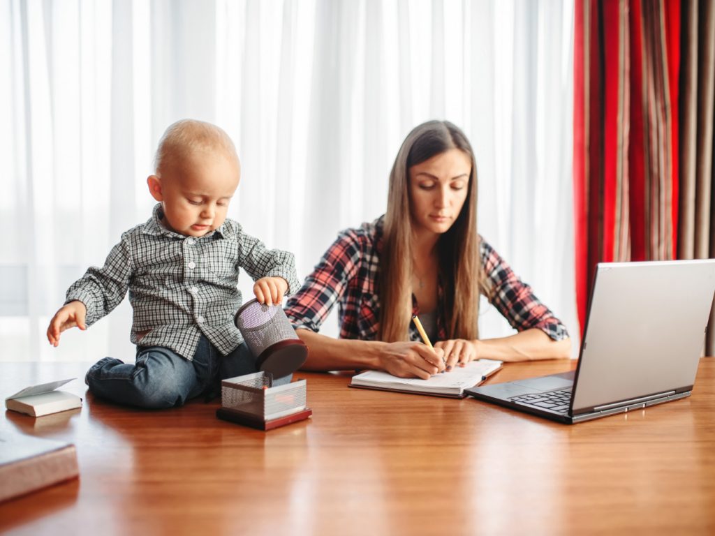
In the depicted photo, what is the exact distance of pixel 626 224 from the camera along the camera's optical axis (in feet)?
8.43

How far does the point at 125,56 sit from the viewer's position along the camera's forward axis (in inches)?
92.3

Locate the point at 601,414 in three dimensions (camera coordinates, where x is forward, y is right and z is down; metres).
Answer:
(1.00, 0.39, 0.24)

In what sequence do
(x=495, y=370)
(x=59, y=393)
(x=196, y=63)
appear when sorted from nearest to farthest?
(x=59, y=393) < (x=495, y=370) < (x=196, y=63)

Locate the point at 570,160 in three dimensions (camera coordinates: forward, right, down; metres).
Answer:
(2.63, 0.90, -0.45)

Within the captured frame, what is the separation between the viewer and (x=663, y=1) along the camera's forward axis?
2.47 meters

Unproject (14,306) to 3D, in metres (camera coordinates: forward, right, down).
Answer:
(2.39, -1.31, 0.15)

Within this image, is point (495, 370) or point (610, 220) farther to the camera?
point (610, 220)

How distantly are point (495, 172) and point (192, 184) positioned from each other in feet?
5.68

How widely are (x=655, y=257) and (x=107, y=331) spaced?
7.24ft

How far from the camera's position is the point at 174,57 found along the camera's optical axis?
2.39 metres

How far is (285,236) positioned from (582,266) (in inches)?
48.6

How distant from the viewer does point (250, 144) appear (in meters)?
2.41

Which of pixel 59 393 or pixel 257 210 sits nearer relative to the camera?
pixel 59 393

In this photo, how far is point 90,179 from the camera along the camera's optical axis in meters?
2.37

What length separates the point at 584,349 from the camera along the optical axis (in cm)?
92

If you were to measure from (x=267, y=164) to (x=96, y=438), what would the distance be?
5.57 ft

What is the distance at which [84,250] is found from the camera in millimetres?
2389

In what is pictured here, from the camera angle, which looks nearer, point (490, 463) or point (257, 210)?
point (490, 463)

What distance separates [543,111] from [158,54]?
1562 mm

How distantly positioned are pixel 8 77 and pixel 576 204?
89.3 inches

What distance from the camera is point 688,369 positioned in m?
1.16

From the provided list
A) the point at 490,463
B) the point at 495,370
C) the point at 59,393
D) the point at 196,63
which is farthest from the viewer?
the point at 196,63
